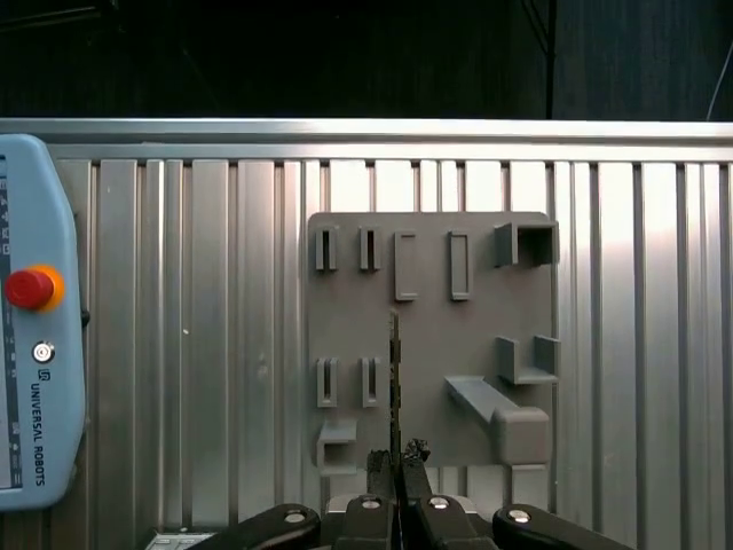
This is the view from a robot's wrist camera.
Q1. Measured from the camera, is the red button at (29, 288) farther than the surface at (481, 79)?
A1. No

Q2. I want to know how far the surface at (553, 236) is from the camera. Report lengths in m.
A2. Its depth is about 0.352 meters.

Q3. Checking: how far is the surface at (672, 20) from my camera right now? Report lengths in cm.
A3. Approximately 125.8 centimeters.

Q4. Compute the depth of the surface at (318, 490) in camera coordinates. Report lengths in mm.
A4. 387 millimeters.

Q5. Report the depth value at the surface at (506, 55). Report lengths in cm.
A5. Looks like 122.1 centimeters.

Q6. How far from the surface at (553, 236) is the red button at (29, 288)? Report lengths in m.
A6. ~0.395 meters

